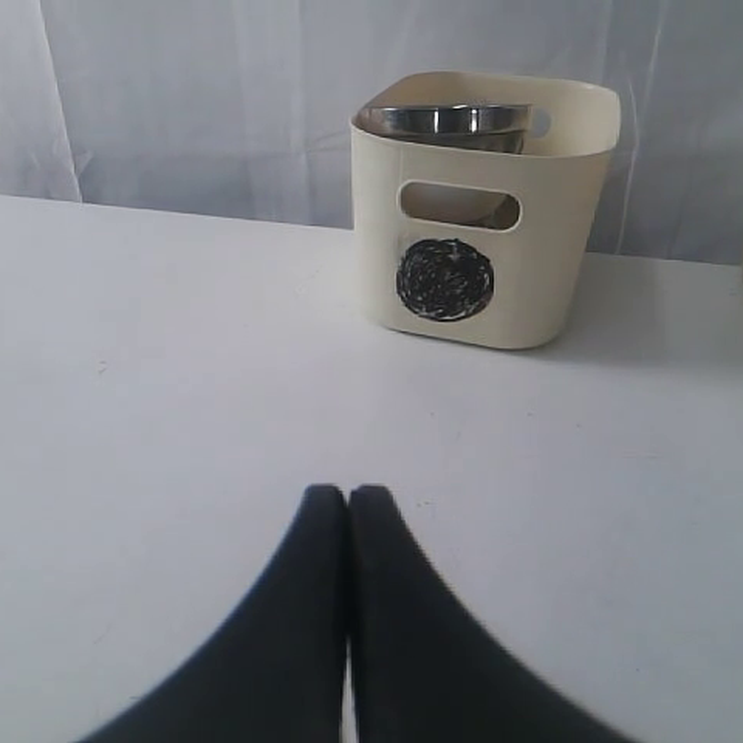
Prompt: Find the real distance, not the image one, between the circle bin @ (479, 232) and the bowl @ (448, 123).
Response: About 18.2 centimeters.

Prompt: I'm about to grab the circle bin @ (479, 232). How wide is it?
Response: About 18.2 centimeters.

